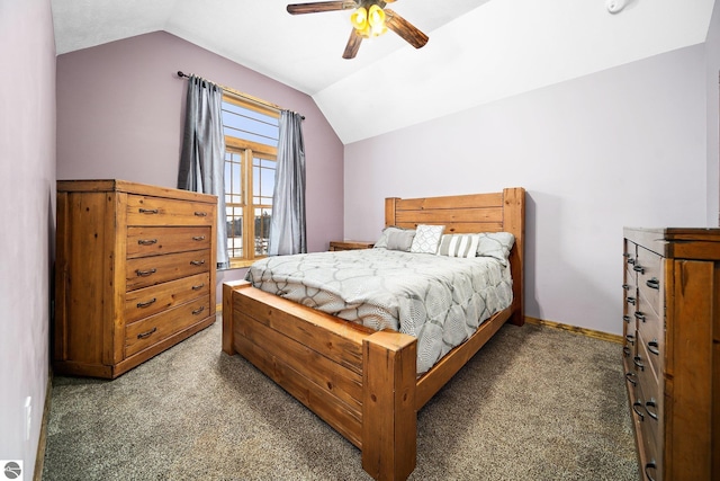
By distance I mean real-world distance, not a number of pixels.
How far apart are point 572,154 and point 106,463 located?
3652 millimetres

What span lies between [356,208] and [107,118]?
2980 millimetres

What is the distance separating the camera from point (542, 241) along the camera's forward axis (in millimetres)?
2754

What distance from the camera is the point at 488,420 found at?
140cm

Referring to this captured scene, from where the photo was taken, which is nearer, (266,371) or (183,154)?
(266,371)

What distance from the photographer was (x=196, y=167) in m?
2.89

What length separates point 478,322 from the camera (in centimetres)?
180

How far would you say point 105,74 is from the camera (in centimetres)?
239

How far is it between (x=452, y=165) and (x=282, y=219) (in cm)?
221

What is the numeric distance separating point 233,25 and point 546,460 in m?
3.84

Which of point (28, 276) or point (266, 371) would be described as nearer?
point (28, 276)

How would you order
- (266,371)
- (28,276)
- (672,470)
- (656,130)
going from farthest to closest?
(656,130) > (266,371) > (28,276) > (672,470)

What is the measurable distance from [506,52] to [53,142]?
369cm

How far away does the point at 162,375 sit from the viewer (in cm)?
179

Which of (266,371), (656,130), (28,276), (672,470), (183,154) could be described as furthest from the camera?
(183,154)

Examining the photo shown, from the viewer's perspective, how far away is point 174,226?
7.13 ft

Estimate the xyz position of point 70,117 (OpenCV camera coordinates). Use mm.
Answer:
(-2289, -969, 2242)

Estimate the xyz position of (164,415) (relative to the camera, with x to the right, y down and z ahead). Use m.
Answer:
(-0.98, 0.88, 1.43)

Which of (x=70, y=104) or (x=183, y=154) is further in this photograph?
(x=183, y=154)

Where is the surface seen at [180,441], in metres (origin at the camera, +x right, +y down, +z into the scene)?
(-0.80, 0.89, 1.27)

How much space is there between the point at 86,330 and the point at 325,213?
3.07m

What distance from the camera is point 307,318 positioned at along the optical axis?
1.41 meters

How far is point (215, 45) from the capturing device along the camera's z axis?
2.98 meters
